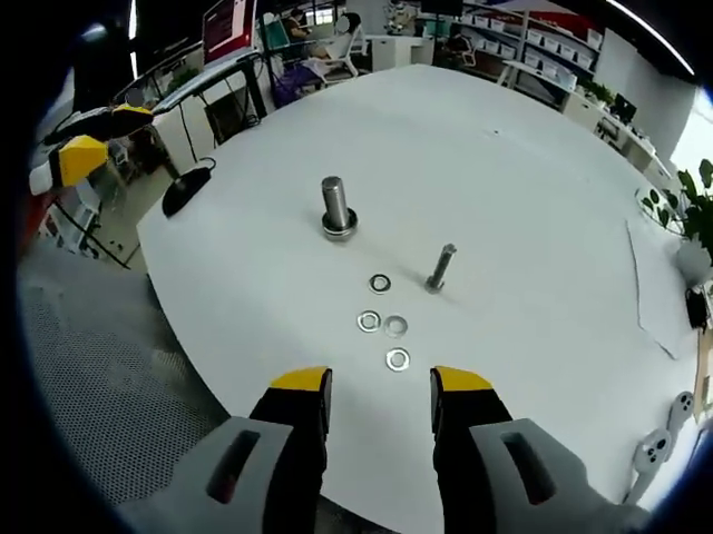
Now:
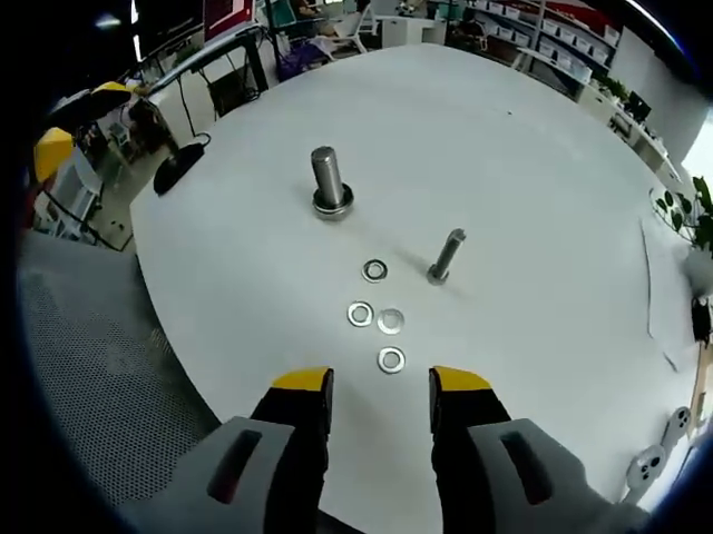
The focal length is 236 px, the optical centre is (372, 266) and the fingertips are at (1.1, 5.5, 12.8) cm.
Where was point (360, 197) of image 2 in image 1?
[362, 217]
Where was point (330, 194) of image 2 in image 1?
[337, 217]
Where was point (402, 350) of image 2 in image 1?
[407, 351]
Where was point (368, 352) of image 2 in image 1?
[377, 353]
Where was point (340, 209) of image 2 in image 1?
[346, 231]
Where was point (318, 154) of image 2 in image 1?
[327, 183]
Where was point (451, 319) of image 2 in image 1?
[449, 323]
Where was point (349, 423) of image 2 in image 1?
[352, 422]
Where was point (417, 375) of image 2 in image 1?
[420, 373]
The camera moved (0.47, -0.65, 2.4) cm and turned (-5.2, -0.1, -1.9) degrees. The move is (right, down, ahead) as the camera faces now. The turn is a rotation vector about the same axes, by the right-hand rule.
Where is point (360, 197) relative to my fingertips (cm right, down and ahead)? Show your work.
In image 1: (362, 217)
Lens distortion: small
Without the rotation = (362, 217) rotated by (5.2, 0.1, 1.9) degrees = (364, 194)
Parallax in x = 364 - 360 = 4 px, too small to triangulate
Depth ≈ 21.9 cm
Right of the camera ≈ -1.1 cm
Down from the camera ≈ -6.6 cm
Offset = (right, down, depth) - fingertips = (-1.1, -6.6, 21.9) - (1.1, 5.5, 12.8) = (-2.2, -12.1, 9.1) cm
Would the fingertips close on that exact spot? no
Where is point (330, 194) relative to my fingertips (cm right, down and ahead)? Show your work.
In image 1: (337, 217)
Lens distortion: small
Without the rotation = (337, 217) rotated by (5.2, 0.1, 1.9) degrees = (339, 193)
Parallax in x = 339 - 330 = 9 px, too small to triangulate
Depth ≈ 18.4 cm
Right of the camera ≈ -3.4 cm
Down from the camera ≈ -5.9 cm
Offset = (right, down, depth) - fingertips = (-3.4, -5.9, 18.4) - (1.1, 5.5, 12.8) = (-4.5, -11.4, 5.6) cm
Would the fingertips close on that exact spot? no
